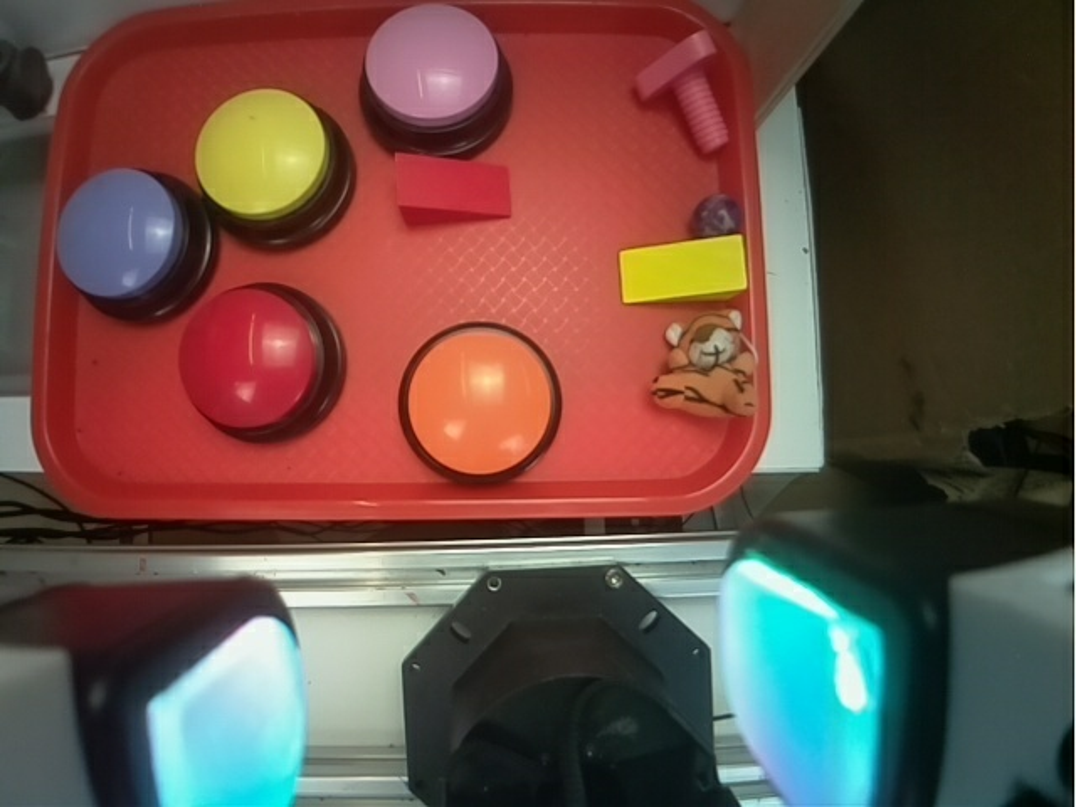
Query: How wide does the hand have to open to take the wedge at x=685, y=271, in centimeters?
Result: It measures about 3.2cm.
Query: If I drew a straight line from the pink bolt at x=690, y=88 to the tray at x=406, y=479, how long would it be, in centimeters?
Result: About 27.0cm.
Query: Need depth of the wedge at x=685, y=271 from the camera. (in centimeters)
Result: Its depth is about 29.8cm.
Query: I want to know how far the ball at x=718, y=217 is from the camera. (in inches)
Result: It's roughly 11.6in from the lens.
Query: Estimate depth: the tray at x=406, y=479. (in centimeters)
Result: Approximately 30.4cm.
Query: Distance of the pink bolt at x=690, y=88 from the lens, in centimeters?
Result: The camera is 30.2cm from the pink bolt at x=690, y=88.
